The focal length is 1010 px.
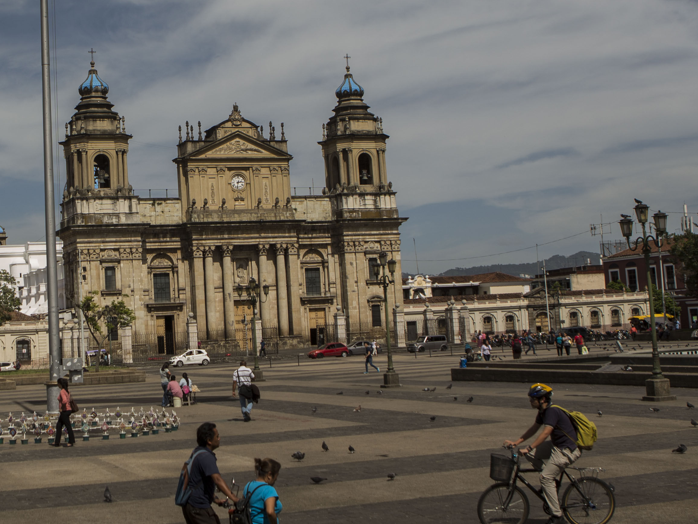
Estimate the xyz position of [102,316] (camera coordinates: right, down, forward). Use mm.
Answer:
(-18231, 4041, 72783)

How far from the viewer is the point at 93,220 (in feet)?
249

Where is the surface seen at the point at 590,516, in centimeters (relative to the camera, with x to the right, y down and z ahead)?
(242, 261, 1135)

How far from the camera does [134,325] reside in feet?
255

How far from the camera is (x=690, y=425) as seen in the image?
66.3 feet

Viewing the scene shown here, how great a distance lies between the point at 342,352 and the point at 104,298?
18.9m

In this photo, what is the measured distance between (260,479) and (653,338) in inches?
726

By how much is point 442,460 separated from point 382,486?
2.60 m

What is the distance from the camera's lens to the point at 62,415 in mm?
19570

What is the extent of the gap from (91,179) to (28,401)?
46.4m

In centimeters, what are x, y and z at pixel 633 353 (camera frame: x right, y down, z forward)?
(1092, 348, 4284)

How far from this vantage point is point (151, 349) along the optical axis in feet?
258

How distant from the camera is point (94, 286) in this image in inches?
2981

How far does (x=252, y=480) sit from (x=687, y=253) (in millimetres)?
68656

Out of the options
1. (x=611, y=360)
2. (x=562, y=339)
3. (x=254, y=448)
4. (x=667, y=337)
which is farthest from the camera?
(x=667, y=337)

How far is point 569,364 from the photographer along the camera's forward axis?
38.2 metres

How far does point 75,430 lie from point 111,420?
221 cm

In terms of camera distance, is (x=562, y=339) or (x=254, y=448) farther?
(x=562, y=339)

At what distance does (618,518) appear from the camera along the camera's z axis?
11849mm

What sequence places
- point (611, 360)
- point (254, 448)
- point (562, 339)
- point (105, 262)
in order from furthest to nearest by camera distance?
point (105, 262) → point (562, 339) → point (611, 360) → point (254, 448)

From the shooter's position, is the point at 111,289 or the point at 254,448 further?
the point at 111,289

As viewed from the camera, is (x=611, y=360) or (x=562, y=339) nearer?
(x=611, y=360)

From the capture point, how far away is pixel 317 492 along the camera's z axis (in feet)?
45.7
